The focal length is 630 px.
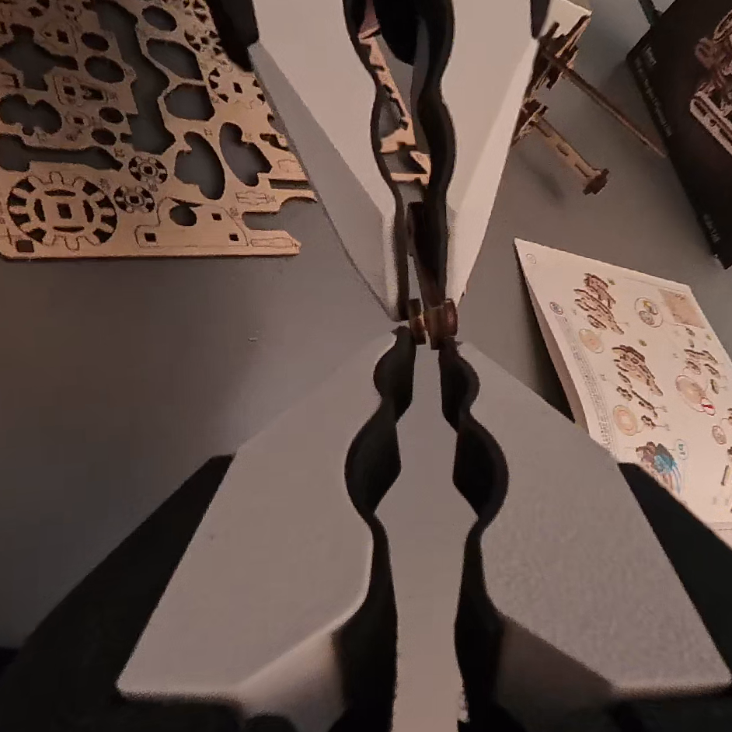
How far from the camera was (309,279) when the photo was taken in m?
0.25

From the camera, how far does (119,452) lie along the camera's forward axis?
195 mm

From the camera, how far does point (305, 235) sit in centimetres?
26.2

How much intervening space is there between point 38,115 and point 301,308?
11.0cm

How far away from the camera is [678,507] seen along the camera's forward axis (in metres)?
0.08

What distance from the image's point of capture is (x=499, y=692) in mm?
74

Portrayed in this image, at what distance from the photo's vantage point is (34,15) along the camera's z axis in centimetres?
25.4

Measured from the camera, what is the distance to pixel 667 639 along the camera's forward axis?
0.06 m

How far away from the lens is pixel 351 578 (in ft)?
0.25

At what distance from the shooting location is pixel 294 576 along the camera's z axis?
0.251ft

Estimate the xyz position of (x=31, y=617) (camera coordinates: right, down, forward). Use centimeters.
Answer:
(-8.3, 6.4, 16.7)

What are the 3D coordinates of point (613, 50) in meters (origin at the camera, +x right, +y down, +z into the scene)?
(0.199, -0.247, 0.481)

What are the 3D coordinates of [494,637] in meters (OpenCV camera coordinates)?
(0.015, 0.031, 0.068)
